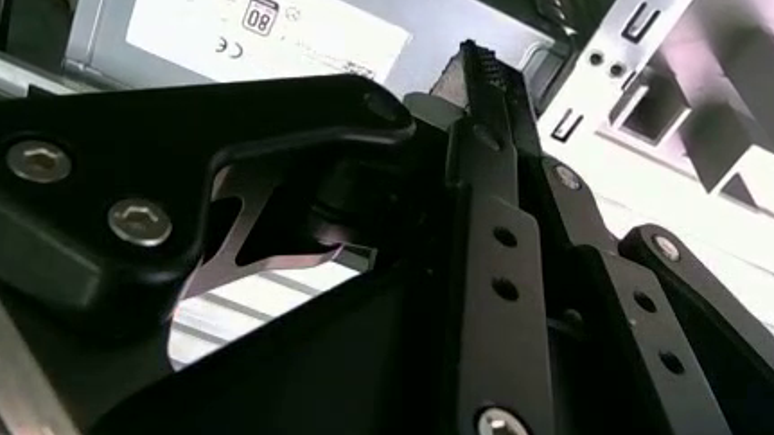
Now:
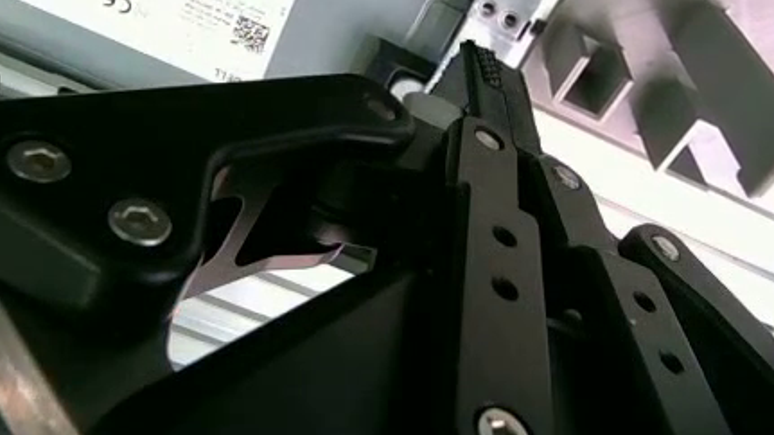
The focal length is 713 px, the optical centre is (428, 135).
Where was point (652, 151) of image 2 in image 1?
[703, 174]
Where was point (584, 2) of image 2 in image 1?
hidden
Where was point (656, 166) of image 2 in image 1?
[709, 189]
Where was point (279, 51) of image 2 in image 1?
hidden
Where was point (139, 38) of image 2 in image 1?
hidden
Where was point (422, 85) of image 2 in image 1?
hidden
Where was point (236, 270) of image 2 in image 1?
on the gripper
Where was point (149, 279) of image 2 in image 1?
on the gripper
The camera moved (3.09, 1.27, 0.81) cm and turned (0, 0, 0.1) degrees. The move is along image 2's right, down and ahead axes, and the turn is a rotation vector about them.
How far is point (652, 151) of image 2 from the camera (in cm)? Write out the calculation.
In image 1: (703, 174)
Lens distortion: small
Without the rotation = (703, 174) rotated by (0, 0, -0.1) degrees = (703, 174)
Shift in x = 703 - 652 = 51 px
Pixels from centre = 703 - 428 = 275 px
Depth = (focal length * move right - pixels from centre * move ahead) / shift = (713 * 3.09 - 275 * 0.81) / 51 = (2203.17 - 222.75) / 51 = 1980.42 / 51 = 38.8 cm
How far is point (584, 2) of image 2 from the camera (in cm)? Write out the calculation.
In image 1: hidden, so can't triangulate
Estimated depth: about 36.5 cm
